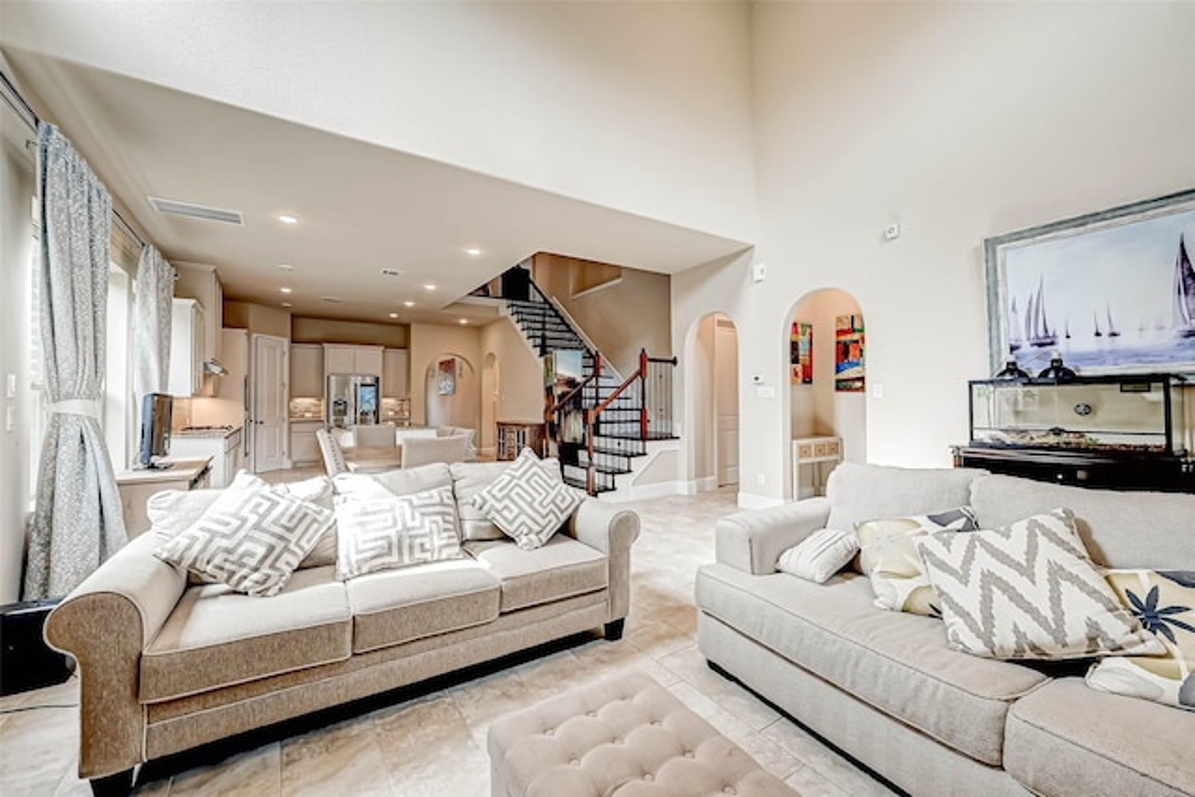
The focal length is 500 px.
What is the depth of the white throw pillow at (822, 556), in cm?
218.0
